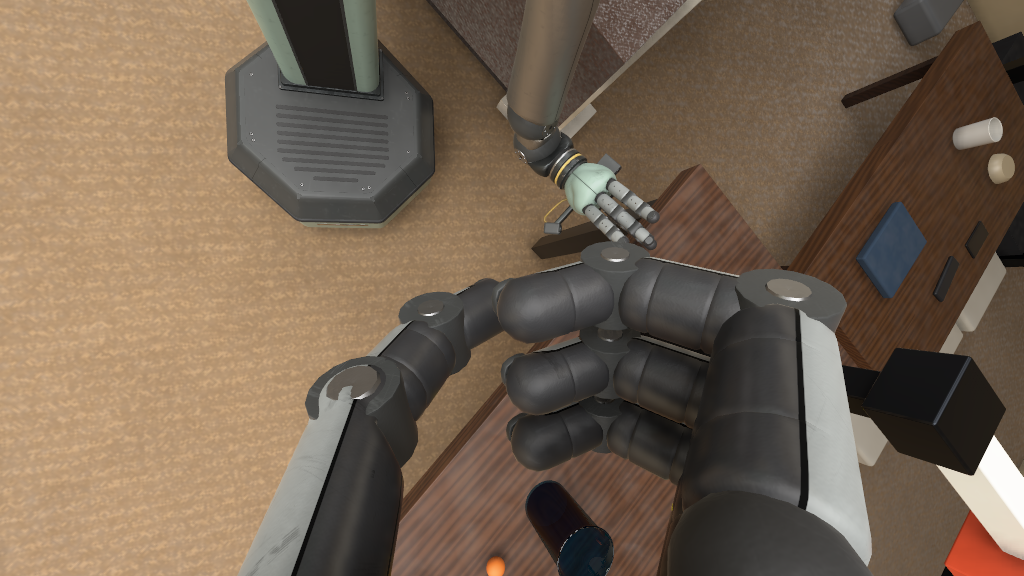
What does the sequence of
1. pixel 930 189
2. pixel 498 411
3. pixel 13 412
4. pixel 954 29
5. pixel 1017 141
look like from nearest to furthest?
pixel 498 411
pixel 13 412
pixel 930 189
pixel 1017 141
pixel 954 29

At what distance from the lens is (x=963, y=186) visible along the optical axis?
149.0 cm

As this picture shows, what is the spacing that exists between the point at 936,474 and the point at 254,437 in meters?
3.40

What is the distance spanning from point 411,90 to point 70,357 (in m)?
1.18

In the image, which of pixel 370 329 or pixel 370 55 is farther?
pixel 370 329

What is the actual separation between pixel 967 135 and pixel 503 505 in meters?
2.09

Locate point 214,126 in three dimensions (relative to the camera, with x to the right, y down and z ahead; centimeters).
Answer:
(-88.6, -48.1, 115.4)

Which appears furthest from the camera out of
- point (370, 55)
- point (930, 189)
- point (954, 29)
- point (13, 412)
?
point (954, 29)

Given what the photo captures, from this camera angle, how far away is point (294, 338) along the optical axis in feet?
4.00

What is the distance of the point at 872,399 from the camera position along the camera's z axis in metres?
0.27

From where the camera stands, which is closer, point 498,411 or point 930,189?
point 498,411

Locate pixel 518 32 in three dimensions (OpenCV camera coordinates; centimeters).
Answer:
(1.3, -52.5, 79.6)

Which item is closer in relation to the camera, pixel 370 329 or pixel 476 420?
pixel 476 420

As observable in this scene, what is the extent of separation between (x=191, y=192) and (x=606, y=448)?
4.745ft

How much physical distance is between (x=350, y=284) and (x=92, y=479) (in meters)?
0.85

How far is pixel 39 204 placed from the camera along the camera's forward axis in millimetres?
1035

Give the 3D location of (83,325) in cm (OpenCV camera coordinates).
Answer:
(-117.6, 10.3, 106.3)

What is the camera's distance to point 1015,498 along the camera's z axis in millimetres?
272

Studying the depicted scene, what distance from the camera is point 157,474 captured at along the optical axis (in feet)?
3.65

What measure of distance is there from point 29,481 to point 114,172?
2.808ft

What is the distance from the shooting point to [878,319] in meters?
1.34

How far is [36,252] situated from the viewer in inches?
40.69

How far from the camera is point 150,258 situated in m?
1.11
